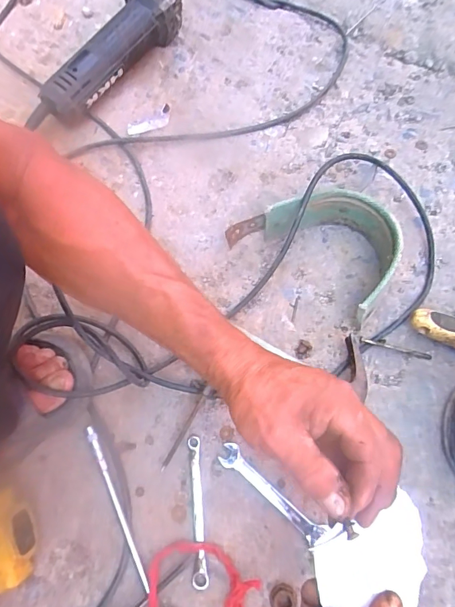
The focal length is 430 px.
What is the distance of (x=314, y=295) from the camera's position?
51.1 centimetres

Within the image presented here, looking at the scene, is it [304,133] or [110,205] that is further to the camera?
[304,133]

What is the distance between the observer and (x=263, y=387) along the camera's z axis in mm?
287

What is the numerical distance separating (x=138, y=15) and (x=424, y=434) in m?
0.646

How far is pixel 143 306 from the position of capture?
0.320 metres

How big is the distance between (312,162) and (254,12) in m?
0.287

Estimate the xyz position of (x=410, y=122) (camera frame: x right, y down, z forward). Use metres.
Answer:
(0.253, -0.250, 0.589)

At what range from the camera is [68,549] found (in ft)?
1.407

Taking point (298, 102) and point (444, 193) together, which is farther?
point (298, 102)

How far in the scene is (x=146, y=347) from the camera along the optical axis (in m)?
0.491

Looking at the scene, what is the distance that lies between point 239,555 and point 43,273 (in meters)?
0.329

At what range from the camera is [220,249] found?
1.750 ft

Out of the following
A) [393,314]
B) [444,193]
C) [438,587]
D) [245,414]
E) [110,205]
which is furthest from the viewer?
[444,193]

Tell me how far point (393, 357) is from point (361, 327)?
0.047 meters

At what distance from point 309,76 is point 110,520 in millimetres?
630

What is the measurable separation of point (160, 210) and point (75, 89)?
199mm

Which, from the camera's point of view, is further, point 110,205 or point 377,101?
point 377,101

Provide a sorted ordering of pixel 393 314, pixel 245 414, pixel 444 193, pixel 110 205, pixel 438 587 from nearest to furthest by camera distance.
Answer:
pixel 245 414 < pixel 110 205 < pixel 438 587 < pixel 393 314 < pixel 444 193

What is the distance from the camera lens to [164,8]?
587 millimetres

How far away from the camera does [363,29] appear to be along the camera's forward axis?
655 millimetres

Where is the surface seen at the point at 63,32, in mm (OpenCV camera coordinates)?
(-257, -424, 670)

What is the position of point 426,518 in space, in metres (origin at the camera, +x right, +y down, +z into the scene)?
(0.201, 0.218, 0.433)

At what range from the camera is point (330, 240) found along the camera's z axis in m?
0.532
